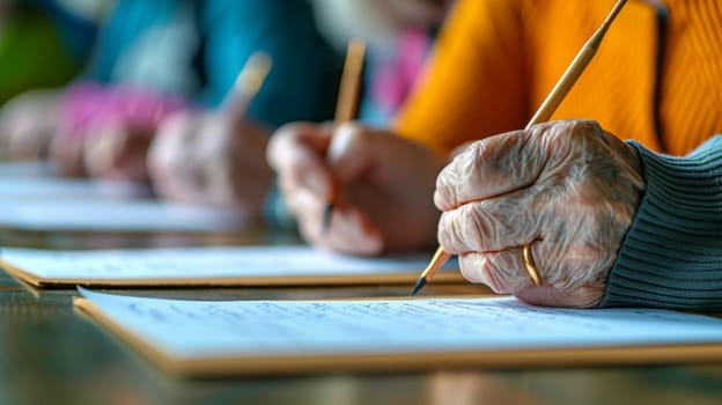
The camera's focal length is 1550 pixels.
How far away from the viewer does the yellow pencil at <345, 109> sit (cm)? No need to be exact.
110
